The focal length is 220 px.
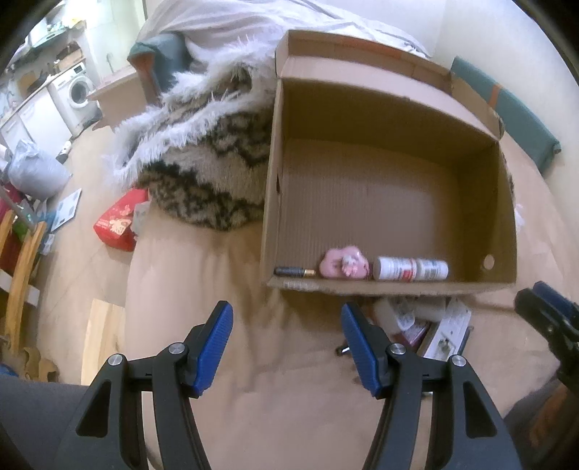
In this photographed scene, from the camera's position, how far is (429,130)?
0.195m

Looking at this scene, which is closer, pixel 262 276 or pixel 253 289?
pixel 262 276

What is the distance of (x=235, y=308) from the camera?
21.6 centimetres

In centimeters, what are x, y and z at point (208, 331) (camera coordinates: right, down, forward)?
(-3.4, 3.7, 8.7)

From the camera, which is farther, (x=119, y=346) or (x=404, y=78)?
(x=119, y=346)

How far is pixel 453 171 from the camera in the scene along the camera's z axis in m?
0.259

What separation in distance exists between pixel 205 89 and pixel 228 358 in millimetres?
317

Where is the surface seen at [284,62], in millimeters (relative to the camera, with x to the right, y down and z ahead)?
(-4, -216, 196)

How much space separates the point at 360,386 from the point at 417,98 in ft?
0.989

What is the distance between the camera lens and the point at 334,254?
235 mm

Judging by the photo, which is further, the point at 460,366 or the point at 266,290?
the point at 266,290

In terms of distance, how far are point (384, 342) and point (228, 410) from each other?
175mm

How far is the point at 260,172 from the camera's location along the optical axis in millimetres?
230

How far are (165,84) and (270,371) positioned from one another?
1.721 ft

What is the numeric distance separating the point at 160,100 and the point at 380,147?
1.135ft

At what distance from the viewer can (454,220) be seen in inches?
9.89

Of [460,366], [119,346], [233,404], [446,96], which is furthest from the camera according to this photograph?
[119,346]

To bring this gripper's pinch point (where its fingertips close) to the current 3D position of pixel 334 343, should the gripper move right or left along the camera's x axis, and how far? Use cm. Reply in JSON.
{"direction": "right", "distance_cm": 4.7}

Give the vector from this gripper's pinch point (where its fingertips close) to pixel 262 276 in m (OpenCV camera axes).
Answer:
(-0.016, -0.015, 0.013)

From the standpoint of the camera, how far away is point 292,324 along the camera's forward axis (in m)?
0.211

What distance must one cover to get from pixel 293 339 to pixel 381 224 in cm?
16.4

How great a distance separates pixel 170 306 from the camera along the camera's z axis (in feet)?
0.699

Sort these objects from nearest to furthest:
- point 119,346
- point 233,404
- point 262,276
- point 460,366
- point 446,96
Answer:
point 460,366 < point 262,276 < point 233,404 < point 446,96 < point 119,346

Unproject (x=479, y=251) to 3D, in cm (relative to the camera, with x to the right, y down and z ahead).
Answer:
(25.7, 0.7, 21.7)

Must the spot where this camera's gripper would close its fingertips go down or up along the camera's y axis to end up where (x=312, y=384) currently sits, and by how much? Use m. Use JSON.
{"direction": "down", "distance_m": 0.097}

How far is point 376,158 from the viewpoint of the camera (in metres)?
0.258

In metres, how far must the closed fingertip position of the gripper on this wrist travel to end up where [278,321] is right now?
0.091
